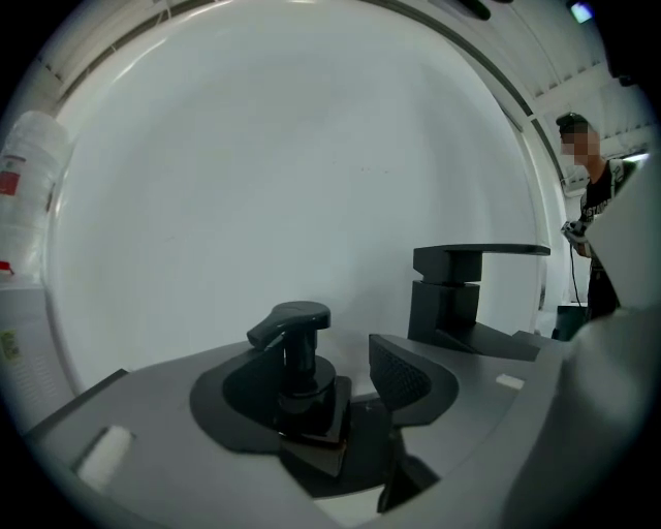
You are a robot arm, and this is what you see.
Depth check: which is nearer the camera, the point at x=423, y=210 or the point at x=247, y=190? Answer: point at x=247, y=190
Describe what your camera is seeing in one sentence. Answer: A fisheye view past dark gripper parts shows a large plain white surface, with clear plastic containers at the left and a person in a cap standing at the right.
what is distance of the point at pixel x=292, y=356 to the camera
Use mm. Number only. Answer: 81
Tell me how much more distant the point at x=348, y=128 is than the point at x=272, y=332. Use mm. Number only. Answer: 82
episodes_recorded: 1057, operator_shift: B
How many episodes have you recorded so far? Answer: 1057 episodes
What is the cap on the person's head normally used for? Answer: It is worn to cover the head and shade the eyes.
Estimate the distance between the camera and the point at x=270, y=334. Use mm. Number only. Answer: 66
